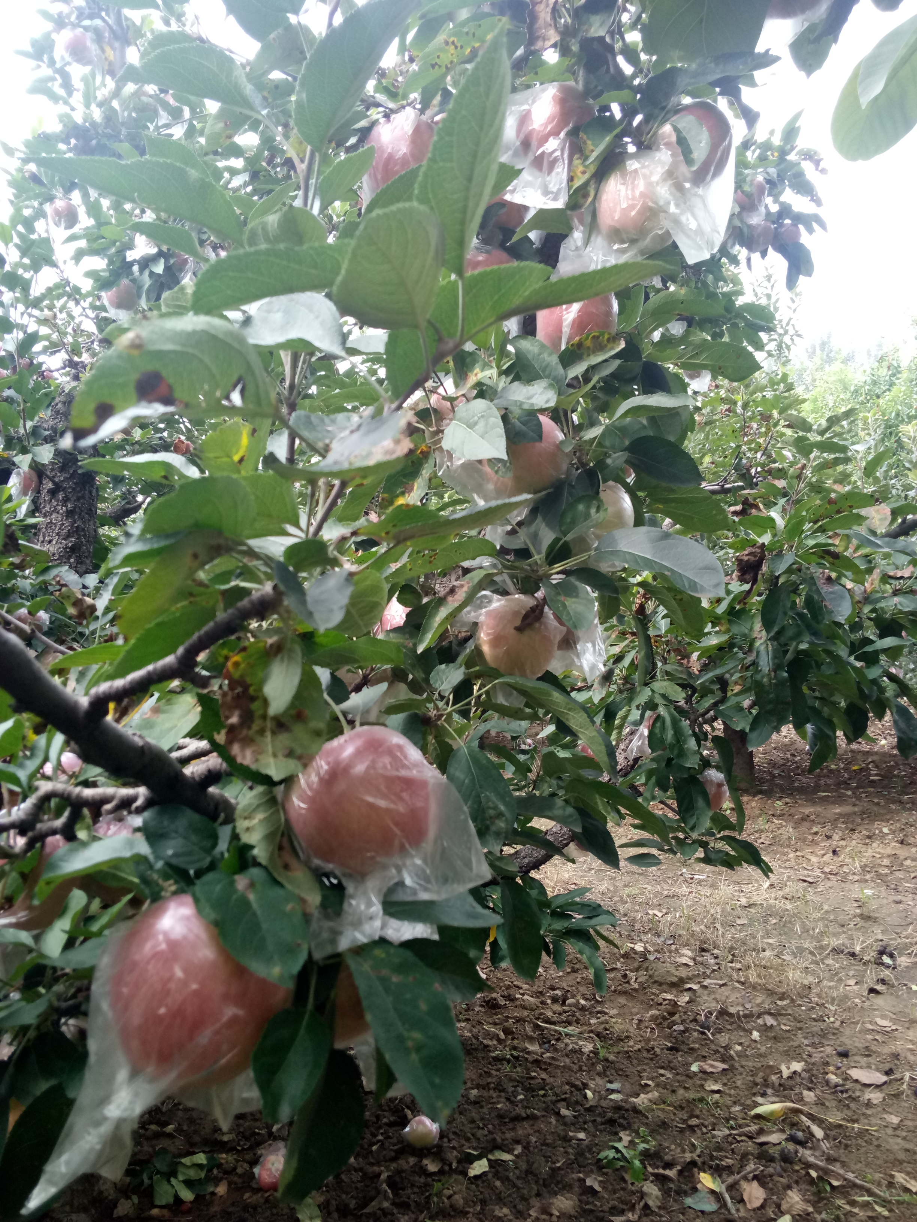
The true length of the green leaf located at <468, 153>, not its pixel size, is 10.7 cm.
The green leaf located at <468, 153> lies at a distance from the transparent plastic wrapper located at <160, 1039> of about 42.1 cm.
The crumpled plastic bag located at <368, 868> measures 11.3 cm across.
